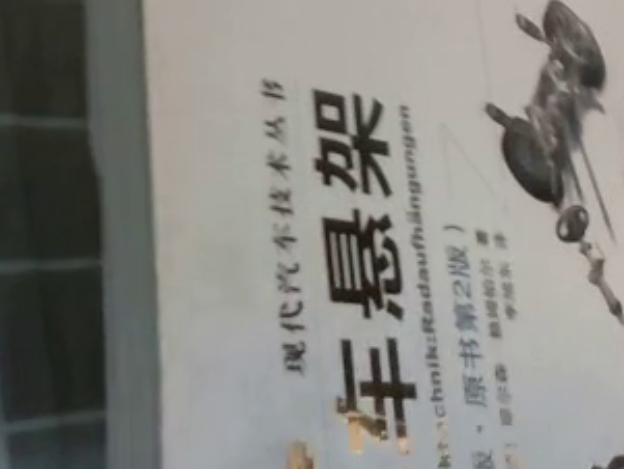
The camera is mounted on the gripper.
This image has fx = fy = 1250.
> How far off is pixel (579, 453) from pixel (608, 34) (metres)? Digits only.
0.14
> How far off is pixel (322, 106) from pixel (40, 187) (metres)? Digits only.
0.09
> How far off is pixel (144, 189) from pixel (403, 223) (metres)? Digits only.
0.07
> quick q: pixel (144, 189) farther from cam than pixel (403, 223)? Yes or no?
no
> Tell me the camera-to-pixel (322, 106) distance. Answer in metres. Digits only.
0.29
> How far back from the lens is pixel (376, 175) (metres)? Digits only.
0.30
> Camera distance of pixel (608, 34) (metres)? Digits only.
0.39
